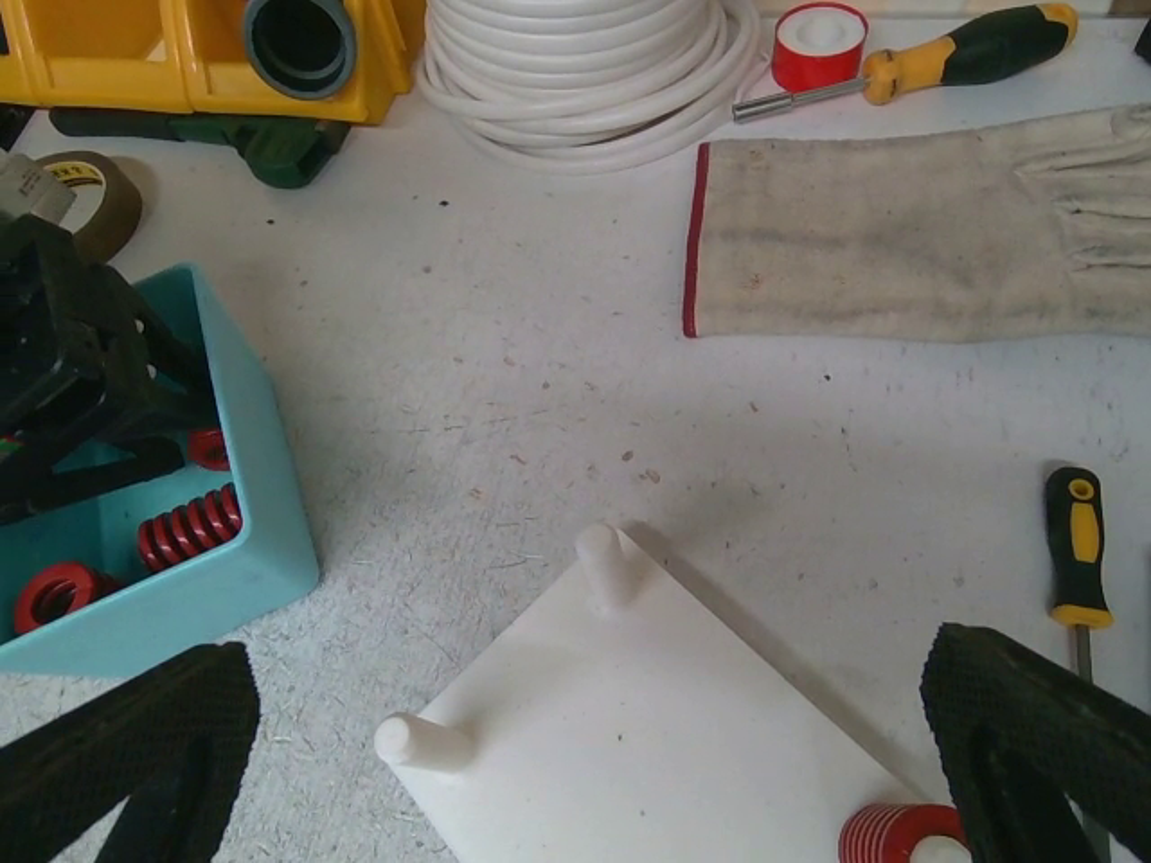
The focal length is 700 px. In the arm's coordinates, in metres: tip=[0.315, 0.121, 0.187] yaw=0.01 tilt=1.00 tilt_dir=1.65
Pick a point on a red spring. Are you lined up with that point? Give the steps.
Red spring: at (186, 531)
Spot straight below the gripper: (632, 771)
Gap right in the image ≈ -0.178 m
Gap up in the image ≈ 0.087 m
Image right, in the arm's axes = (cos(yaw), sin(yaw)) = (cos(0.01), sin(0.01)) = (1.000, 0.010)
Image up, in the arm's axes = (-sin(yaw), cos(yaw)) = (-0.010, 1.000)
Move = gap right × image right + gap up × image up = -0.178 × (1.000, 0.010) + 0.087 × (-0.010, 1.000) = (-0.179, 0.085) m
New position = tip + move = (0.315, 0.121) + (-0.179, 0.085) = (0.136, 0.206) m
Distance to move = √((-0.179)² + 0.085²) = 0.198 m
Lined up (within 0.02 m)? 0.198 ≥ 0.02, so no
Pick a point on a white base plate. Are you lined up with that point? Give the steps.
White base plate: at (637, 738)
Spot straight below the gripper: (632, 771)
Gap right in the image ≈ 0.002 m
Gap up in the image ≈ 0.011 m
Image right, in the arm's axes = (cos(yaw), sin(yaw)) = (cos(0.01), sin(0.01)) = (1.000, 0.010)
Image up, in the arm's axes = (-sin(yaw), cos(yaw)) = (-0.010, 1.000)
Move = gap right × image right + gap up × image up = 0.002 × (1.000, 0.010) + 0.011 × (-0.010, 1.000) = (0.002, 0.011) m
New position = tip + move = (0.315, 0.121) + (0.002, 0.011) = (0.317, 0.132) m
Distance to move = √(0.002² + 0.011²) = 0.011 m
Lined up (within 0.02 m)? 0.011 < 0.02, so yes
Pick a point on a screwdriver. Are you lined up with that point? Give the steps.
Screwdriver: at (997, 45)
Spot straight below the gripper: (632, 771)
Gap right in the image ≈ 0.207 m
Gap up in the image ≈ 0.343 m
Image right, in the arm's axes = (cos(yaw), sin(yaw)) = (cos(0.01), sin(0.01)) = (1.000, 0.010)
Image up, in the arm's axes = (-sin(yaw), cos(yaw)) = (-0.010, 1.000)
Move = gap right × image right + gap up × image up = 0.207 × (1.000, 0.010) + 0.343 × (-0.010, 1.000) = (0.204, 0.345) m
New position = tip + move = (0.315, 0.121) + (0.204, 0.345) = (0.519, 0.466) m
Distance to move = √(0.204² + 0.345²) = 0.401 m
Lined up (within 0.02 m)? 0.401 ≥ 0.02, so no
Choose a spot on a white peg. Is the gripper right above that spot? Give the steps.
White peg: at (409, 741)
Spot straight below the gripper: (632, 771)
Gap right in the image ≈ -0.059 m
Gap up in the image ≈ 0.003 m
Image right, in the arm's axes = (cos(yaw), sin(yaw)) = (cos(0.01), sin(0.01)) = (1.000, 0.010)
Image up, in the arm's axes = (-sin(yaw), cos(yaw)) = (-0.010, 1.000)
Move = gap right × image right + gap up × image up = -0.059 × (1.000, 0.010) + 0.003 × (-0.010, 1.000) = (-0.059, 0.002) m
New position = tip + move = (0.315, 0.121) + (-0.059, 0.002) = (0.256, 0.123) m
Distance to move = √((-0.059)² + 0.002²) = 0.059 m
Lined up (within 0.02 m)? 0.059 ≥ 0.02, so no
